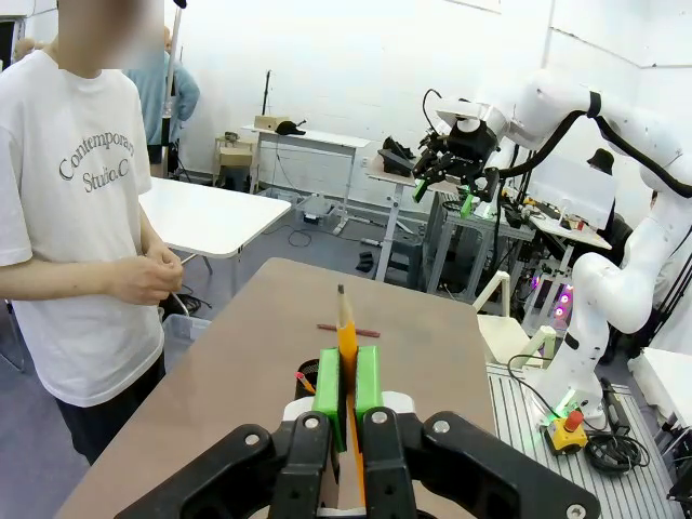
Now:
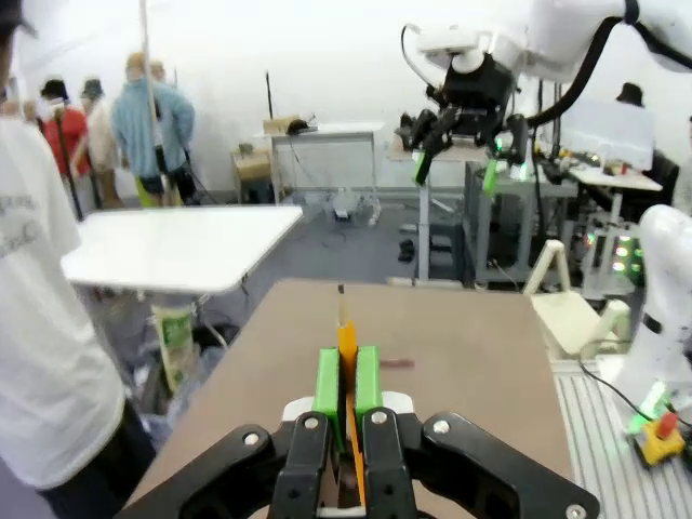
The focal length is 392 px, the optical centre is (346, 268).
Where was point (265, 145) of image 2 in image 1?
[251, 138]
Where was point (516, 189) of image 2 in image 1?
[477, 225]
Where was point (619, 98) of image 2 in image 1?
[589, 161]
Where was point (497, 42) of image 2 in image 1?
[491, 113]
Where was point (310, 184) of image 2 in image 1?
[286, 183]
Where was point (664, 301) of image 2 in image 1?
[584, 325]
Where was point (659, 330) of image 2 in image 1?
[576, 347]
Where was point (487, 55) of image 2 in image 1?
[482, 122]
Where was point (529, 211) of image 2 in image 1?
[485, 246]
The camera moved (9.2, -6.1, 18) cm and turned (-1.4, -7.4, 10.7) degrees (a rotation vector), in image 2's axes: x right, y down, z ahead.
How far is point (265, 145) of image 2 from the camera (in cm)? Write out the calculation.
Same point in image 1: (251, 138)
Lens distortion: too large to triangulate
Depth ≈ 438.5 cm
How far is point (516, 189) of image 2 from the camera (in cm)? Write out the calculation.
Same point in image 1: (477, 225)
Lens distortion: too large to triangulate
Depth ≈ 209.0 cm
